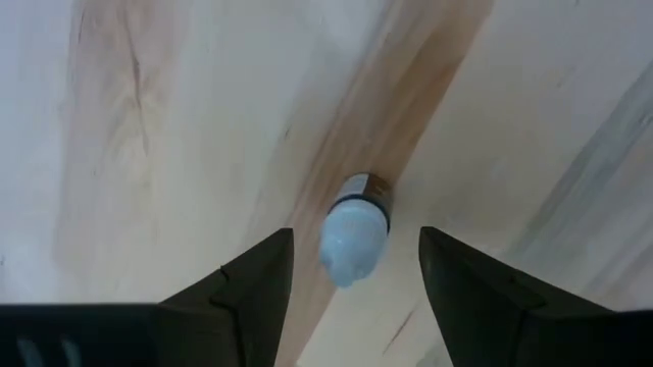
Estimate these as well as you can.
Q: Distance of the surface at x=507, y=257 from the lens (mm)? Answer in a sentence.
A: The distance between the lens and the surface at x=507, y=257 is 109 mm.
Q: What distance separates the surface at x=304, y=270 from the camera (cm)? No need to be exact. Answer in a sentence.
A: From the lens, the surface at x=304, y=270 is about 13 cm away.
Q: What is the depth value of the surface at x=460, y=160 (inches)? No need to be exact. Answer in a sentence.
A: The distance from the camera to the surface at x=460, y=160 is 4 in.
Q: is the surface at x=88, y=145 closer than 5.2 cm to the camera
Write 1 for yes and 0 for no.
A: 0
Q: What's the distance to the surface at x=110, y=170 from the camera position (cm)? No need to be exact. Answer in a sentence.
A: The camera is separated from the surface at x=110, y=170 by 13 cm.
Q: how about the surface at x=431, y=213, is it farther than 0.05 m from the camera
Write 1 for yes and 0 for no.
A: 1
